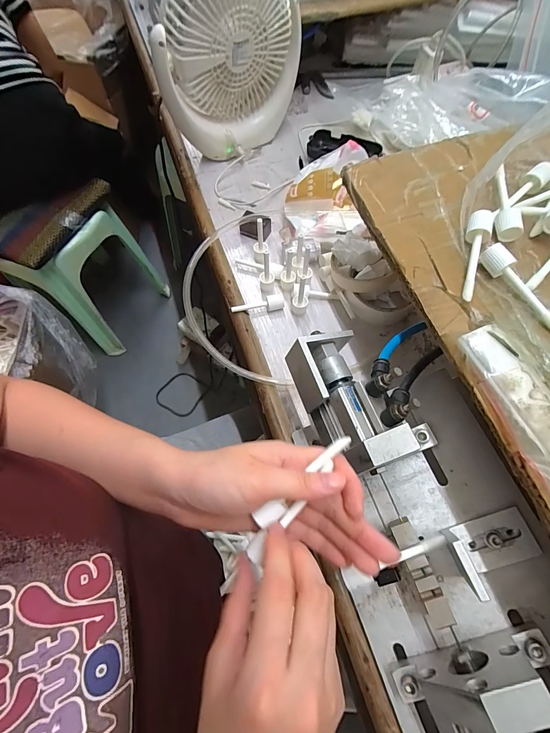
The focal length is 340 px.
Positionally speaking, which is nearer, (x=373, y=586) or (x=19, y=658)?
(x=19, y=658)

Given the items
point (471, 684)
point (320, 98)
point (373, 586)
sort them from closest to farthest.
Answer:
point (471, 684), point (373, 586), point (320, 98)

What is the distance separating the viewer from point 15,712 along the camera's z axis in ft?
0.49

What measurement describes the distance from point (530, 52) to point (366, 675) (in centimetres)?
85.3

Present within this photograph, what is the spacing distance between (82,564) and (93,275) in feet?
4.67

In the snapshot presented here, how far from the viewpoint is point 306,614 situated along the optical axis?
0.17 m

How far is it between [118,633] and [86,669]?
21 millimetres

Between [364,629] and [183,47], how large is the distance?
0.65 metres

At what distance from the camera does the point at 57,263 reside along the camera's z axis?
2.869 feet

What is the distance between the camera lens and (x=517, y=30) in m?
0.54

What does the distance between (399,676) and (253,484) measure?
0.650 feet

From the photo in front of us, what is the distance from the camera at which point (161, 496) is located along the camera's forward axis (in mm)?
227

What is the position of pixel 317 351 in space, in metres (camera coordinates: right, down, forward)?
(0.040, -0.014, 0.320)

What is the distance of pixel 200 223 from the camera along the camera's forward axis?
47.6 cm

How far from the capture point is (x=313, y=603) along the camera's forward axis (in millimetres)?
177

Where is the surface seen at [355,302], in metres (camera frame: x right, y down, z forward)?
(0.097, -0.077, 0.409)

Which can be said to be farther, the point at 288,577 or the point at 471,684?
the point at 471,684

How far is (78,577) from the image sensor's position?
186mm

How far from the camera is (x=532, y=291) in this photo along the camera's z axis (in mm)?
263

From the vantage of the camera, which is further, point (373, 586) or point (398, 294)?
point (398, 294)

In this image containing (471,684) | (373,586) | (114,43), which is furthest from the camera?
(114,43)

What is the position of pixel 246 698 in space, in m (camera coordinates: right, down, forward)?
(-0.013, 0.149, 0.152)

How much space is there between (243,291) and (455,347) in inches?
10.74
